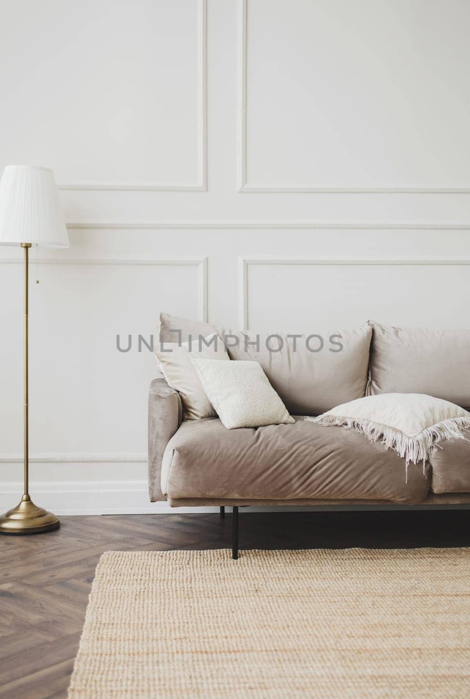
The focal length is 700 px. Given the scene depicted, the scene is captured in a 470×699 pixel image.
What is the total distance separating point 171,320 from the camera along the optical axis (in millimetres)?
3156

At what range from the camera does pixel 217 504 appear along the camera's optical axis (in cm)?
248

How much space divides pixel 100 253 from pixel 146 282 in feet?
0.84

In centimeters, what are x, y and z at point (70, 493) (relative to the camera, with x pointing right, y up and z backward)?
(-78, -68, -333)

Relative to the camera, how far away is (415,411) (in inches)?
102

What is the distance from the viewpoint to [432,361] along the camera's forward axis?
3.11 m

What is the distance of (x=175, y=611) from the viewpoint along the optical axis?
6.85 ft

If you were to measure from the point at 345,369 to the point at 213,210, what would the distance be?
101 centimetres

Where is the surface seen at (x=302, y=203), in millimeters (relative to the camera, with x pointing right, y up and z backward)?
(332, 714, -3427)

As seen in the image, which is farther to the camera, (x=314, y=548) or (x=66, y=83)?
(x=66, y=83)

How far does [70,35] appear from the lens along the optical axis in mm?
3300

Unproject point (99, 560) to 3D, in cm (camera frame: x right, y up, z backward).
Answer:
(-50, -78, -259)

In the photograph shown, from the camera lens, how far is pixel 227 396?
270cm

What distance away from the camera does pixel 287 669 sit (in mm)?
1723

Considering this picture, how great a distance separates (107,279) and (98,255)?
0.39 feet

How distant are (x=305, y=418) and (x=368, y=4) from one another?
2046 mm

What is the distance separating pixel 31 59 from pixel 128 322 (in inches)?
51.9

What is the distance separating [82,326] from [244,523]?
119cm

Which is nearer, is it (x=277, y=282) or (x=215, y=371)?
(x=215, y=371)

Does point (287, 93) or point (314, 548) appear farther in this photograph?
point (287, 93)

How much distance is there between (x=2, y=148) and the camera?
10.8ft
